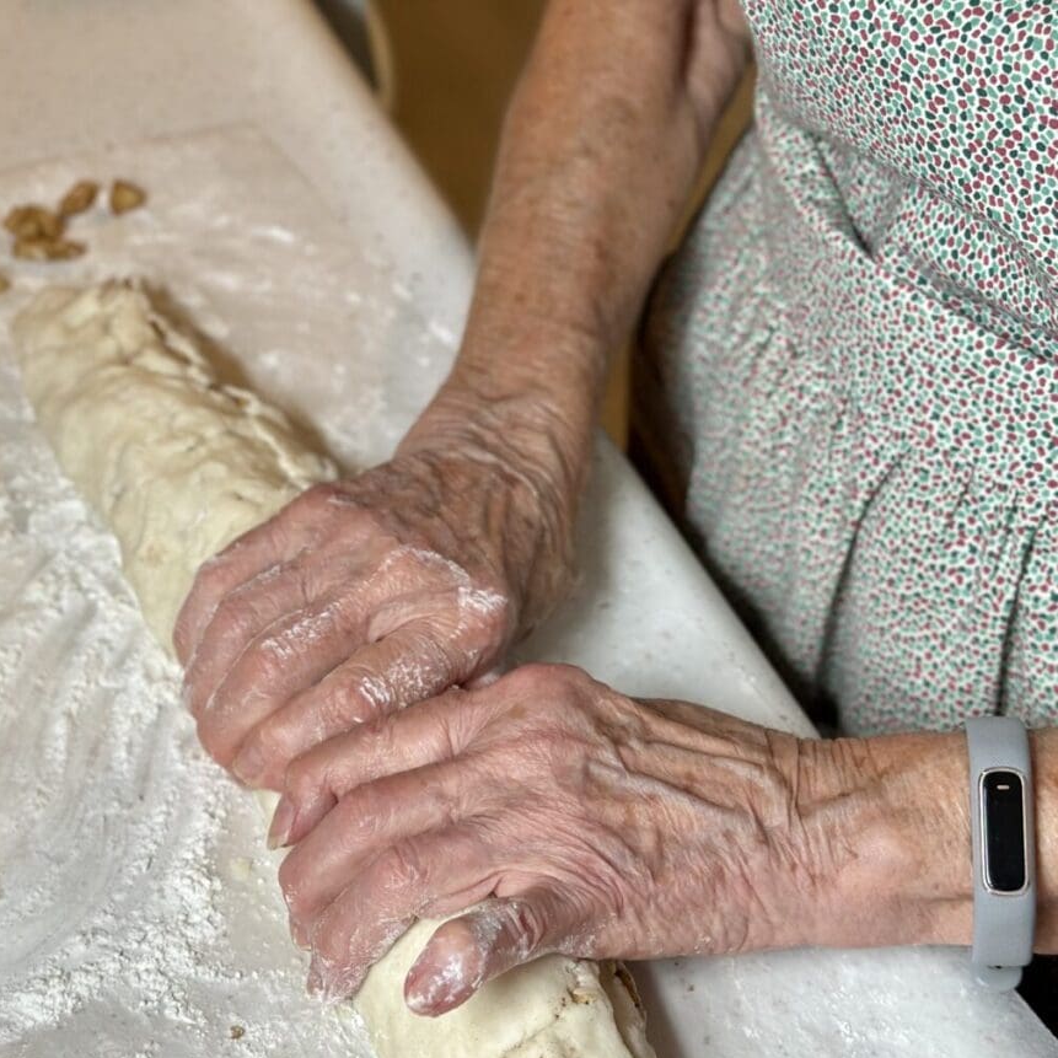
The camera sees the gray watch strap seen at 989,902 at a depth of 25.4 inches.
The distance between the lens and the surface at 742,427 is 32.2 inches.
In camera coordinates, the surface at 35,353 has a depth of 33.3 inches.
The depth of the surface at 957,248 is 27.7 inches.
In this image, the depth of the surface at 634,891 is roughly 25.4 inches.
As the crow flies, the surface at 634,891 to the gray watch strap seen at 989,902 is 3.9 inches.
